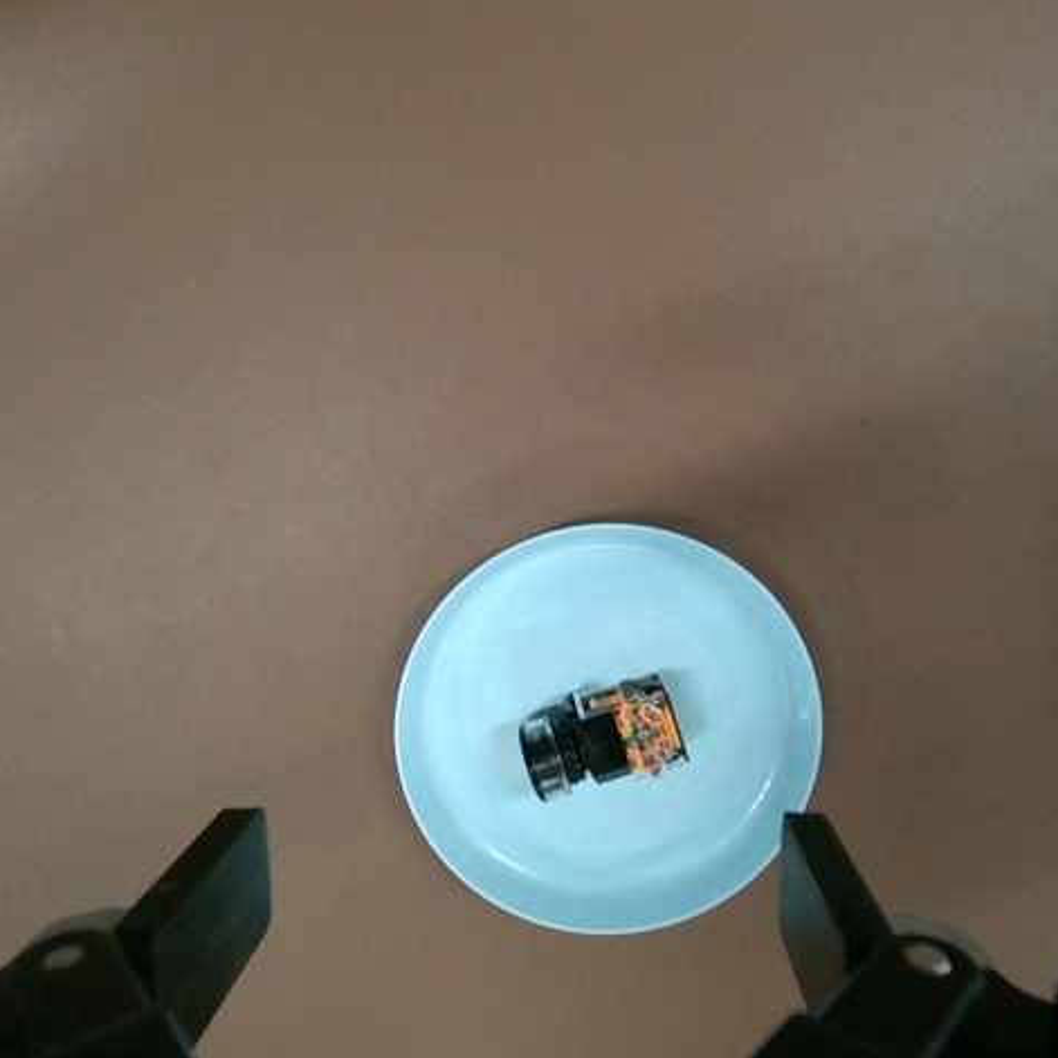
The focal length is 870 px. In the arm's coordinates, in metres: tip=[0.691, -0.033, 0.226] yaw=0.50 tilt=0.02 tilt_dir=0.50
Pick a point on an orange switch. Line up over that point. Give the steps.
Orange switch: at (607, 737)
Going straight down, the gripper lands at: (549, 627)
Gap right in the image ≈ 0.024 m
Gap up in the image ≈ -0.042 m
Image right, in the arm's axes = (cos(yaw), sin(yaw)) = (cos(0.50), sin(0.50)) = (0.878, 0.479)
Image up, in the arm's axes = (-sin(yaw), cos(yaw)) = (-0.479, 0.878)
Move = gap right * image right + gap up * image up = 0.024 * (0.878, 0.479) + (-0.042) * (-0.479, 0.878) = (0.041, -0.025) m
New position = tip + move = (0.691, -0.033) + (0.041, -0.025) = (0.732, -0.058) m
Distance to move = sqrt(0.041^2 + (-0.025)^2) = 0.048 m
Lined up before the move (within 0.02 m)? 0.048 >= 0.02, so no
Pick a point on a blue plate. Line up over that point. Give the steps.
Blue plate: at (504, 657)
Going straight down, the gripper lands at: (549, 627)
Gap right in the image ≈ -0.021 m
Gap up in the image ≈ -0.013 m
Image right, in the arm's axes = (cos(yaw), sin(yaw)) = (cos(0.50), sin(0.50)) = (0.878, 0.479)
Image up, in the arm's axes = (-sin(yaw), cos(yaw)) = (-0.479, 0.878)
Move = gap right * image right + gap up * image up = -0.021 * (0.878, 0.479) + (-0.013) * (-0.479, 0.878) = (-0.012, -0.021) m
New position = tip + move = (0.691, -0.033) + (-0.012, -0.021) = (0.679, -0.054) m
Distance to move = sqrt((-0.012)^2 + (-0.021)^2) = 0.024 m
Lined up before the move (within 0.02 m)? 0.024 >= 0.02, so no
